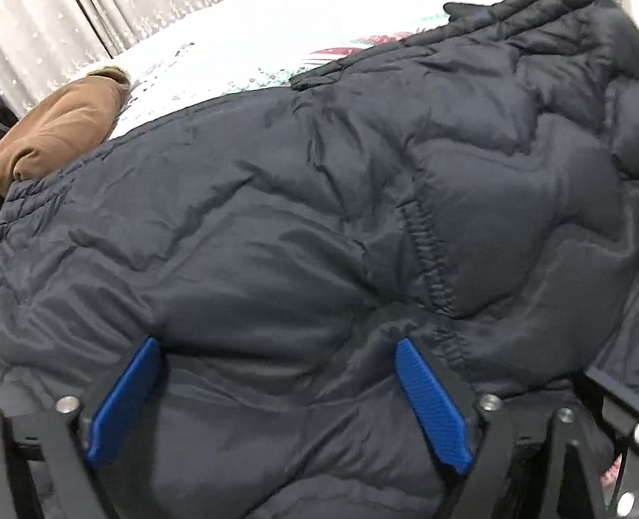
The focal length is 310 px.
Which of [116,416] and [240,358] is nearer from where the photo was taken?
[116,416]

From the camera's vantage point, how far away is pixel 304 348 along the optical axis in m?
0.116

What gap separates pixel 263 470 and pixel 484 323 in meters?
0.107

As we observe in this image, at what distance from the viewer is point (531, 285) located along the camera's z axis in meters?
0.117

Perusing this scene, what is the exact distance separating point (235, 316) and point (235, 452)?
0.171ft

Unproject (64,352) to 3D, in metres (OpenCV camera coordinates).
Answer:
(-0.111, 0.042, 0.099)

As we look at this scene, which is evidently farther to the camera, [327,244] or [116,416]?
[327,244]

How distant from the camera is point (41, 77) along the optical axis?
3.812 ft

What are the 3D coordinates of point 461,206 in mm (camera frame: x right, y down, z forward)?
(61, -22, 123)

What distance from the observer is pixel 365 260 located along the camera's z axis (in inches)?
4.93

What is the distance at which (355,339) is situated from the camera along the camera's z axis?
12.3 cm

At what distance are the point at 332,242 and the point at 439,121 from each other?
87 mm

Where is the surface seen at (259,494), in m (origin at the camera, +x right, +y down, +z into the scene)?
(-0.019, 0.086, 0.088)

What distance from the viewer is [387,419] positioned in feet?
0.347

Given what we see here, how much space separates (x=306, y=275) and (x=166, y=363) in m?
0.069

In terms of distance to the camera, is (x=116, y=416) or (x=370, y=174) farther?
(x=370, y=174)

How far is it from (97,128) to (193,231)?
0.358 meters

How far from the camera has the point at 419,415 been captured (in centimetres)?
9.4

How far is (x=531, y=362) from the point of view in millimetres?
107

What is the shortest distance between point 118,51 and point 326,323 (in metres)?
2.534

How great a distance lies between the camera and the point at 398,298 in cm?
13.1
